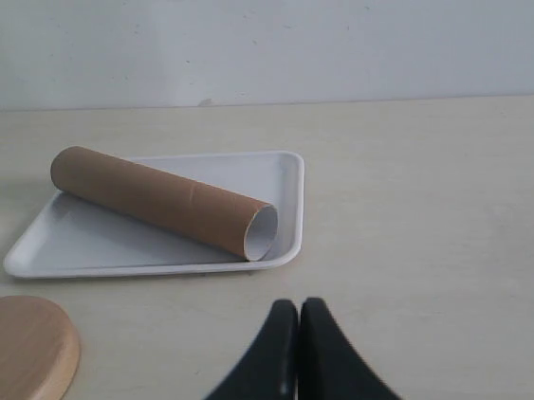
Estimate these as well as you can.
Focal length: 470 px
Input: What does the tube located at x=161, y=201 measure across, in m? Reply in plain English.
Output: From the image, the width of the tube located at x=161, y=201 is estimated at 0.051m.
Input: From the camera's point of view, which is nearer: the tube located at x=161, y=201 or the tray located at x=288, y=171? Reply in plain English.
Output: Looking at the tube located at x=161, y=201 and the tray located at x=288, y=171, what sits nearer the lens is the tube.
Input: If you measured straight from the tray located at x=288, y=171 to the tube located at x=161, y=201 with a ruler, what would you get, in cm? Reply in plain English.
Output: distance from the tray located at x=288, y=171 to the tube located at x=161, y=201 is roughly 15.4cm
